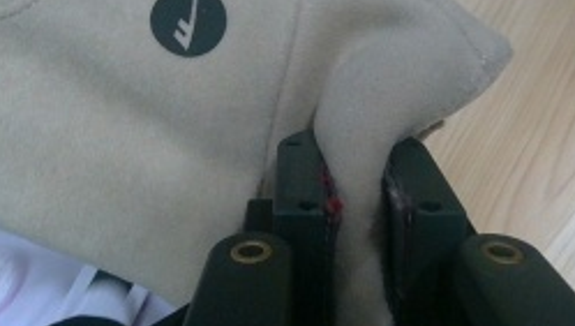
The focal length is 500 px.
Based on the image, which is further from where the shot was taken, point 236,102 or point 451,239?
point 236,102

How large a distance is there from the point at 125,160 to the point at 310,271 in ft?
0.179

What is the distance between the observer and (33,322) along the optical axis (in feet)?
0.541

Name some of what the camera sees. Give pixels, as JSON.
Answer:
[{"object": "round dark logo", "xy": [188, 21]}]

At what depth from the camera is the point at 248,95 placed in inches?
4.66

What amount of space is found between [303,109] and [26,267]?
0.404 ft

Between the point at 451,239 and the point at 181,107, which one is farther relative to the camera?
the point at 181,107

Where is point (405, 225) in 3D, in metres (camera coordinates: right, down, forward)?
(0.018, 0.010, 0.077)

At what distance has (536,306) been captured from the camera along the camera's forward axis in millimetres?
59

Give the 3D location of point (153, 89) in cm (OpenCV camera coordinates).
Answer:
(-3.2, -1.8, 12.1)

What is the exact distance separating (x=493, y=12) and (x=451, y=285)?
19.9 cm

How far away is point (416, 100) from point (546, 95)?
0.147 meters

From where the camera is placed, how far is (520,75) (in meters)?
0.222

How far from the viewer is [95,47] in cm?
12.5

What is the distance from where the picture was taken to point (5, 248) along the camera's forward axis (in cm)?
18.3

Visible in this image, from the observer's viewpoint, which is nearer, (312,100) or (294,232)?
(294,232)

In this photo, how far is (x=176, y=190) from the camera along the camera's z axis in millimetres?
110

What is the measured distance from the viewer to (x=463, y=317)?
0.223ft
